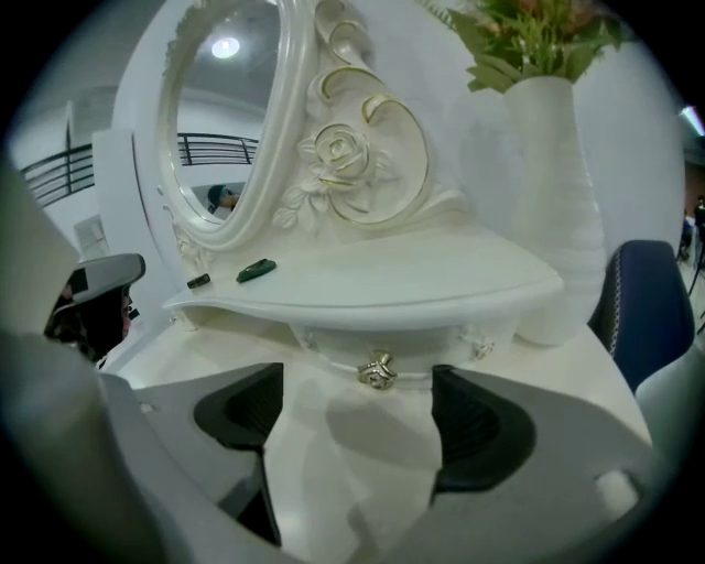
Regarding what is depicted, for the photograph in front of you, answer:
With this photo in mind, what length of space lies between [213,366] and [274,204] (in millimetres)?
261

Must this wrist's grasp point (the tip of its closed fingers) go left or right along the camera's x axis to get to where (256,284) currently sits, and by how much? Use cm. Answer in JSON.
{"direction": "left", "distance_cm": 9.2}

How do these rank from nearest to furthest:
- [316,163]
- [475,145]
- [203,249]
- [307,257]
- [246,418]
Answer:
[246,418] < [475,145] < [316,163] < [307,257] < [203,249]

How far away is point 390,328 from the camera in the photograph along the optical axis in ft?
0.210

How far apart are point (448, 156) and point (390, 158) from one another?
0.057 meters

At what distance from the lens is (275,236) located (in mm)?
235

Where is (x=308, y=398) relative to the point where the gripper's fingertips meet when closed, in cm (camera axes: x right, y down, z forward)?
(-3.6, 5.7, 2.8)

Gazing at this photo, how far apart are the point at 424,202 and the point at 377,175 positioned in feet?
0.178

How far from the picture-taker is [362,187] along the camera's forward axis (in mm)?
159

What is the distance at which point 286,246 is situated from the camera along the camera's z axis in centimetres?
23.7

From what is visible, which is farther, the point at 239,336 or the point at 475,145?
the point at 239,336

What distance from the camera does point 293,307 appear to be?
0.087 metres

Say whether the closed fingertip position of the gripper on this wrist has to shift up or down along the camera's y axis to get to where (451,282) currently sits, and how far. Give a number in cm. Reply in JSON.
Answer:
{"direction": "up", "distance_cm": 5.2}

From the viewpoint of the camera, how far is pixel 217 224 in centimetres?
27.5

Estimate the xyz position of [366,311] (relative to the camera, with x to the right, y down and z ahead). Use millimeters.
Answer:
(5, 13, 68)

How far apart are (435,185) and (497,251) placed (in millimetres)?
94

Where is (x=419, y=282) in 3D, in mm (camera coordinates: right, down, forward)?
(31, 1, 76)

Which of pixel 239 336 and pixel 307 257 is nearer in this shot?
pixel 307 257

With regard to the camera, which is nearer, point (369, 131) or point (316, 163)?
point (369, 131)

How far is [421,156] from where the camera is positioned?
0.419ft

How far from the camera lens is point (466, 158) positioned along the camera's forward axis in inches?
4.71

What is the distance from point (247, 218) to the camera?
21.8 cm

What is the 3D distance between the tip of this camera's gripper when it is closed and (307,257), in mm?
138

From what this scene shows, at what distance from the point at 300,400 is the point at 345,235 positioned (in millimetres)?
185

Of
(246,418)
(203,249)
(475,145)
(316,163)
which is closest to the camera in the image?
(246,418)

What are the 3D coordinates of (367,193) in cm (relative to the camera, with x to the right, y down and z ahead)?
(1.3, -9.3, 16.2)

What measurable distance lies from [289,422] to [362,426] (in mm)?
68
